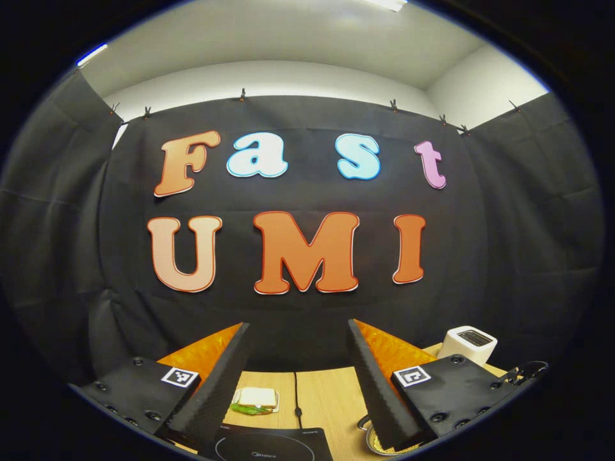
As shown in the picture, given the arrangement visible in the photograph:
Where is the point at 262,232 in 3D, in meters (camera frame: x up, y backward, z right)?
(-0.009, -0.710, -0.157)

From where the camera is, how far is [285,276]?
72.4 cm

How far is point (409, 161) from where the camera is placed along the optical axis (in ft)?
2.62

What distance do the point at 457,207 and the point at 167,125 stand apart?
148.6cm

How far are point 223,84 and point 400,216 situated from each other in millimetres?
1200

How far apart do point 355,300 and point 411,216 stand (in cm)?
44.6

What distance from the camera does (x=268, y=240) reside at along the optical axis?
0.71 metres

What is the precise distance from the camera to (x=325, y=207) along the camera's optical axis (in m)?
0.74

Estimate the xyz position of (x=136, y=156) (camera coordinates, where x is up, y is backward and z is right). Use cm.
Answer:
(40.1, -64.8, -79.1)

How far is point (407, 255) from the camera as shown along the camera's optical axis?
0.76 metres

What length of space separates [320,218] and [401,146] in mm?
558

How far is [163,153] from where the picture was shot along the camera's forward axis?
2.246ft

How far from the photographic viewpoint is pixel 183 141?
0.70 metres

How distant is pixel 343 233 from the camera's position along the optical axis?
28.78 inches

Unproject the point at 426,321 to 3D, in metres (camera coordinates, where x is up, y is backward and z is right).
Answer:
(-0.480, -0.761, 0.572)

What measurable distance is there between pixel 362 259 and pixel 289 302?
326mm

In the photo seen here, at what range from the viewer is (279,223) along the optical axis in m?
0.71

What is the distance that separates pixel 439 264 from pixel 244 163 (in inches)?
37.72
